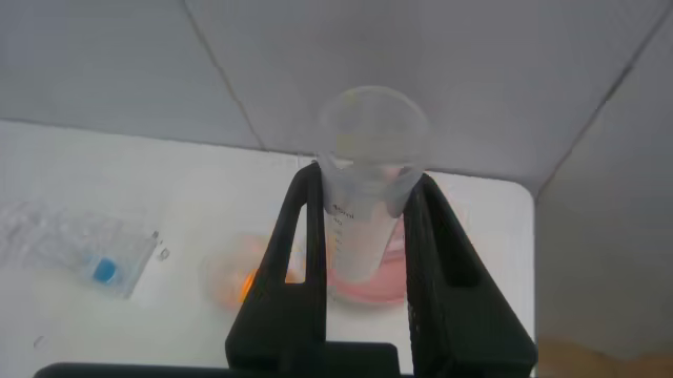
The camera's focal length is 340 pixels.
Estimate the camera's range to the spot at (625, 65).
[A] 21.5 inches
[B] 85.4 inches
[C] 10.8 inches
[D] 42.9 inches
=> C
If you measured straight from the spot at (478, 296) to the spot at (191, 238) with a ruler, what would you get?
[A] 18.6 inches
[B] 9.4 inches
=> A
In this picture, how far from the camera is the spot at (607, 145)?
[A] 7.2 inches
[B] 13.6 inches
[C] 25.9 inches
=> B
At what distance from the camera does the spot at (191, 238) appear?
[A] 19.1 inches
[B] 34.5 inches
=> A
